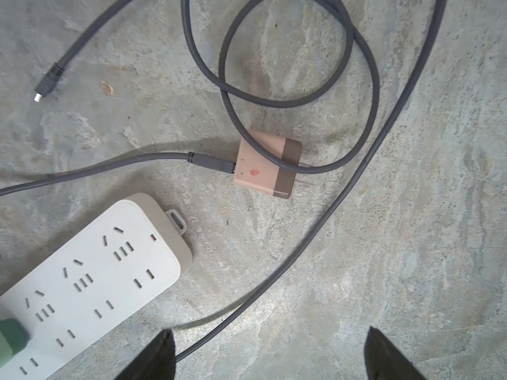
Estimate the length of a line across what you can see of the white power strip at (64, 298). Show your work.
Real span ~ 7.2 cm
Endpoints: (39, 265), (97, 340)
Span in pixels = sqrt((97 - 39)**2 + (340 - 265)**2) = 95 px
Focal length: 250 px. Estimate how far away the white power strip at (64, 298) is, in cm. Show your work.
Distance from the camera = focal length * real span / span in pixels = 250 * 7.2 / 95 = 18.9 cm
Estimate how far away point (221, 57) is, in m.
0.194
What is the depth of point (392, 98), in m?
0.203
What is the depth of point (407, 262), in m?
0.219
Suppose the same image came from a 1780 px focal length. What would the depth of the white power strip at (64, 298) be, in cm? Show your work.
Distance from the camera = focal length * real span / span in pixels = 1780 * 7.2 / 95 = 134.9 cm
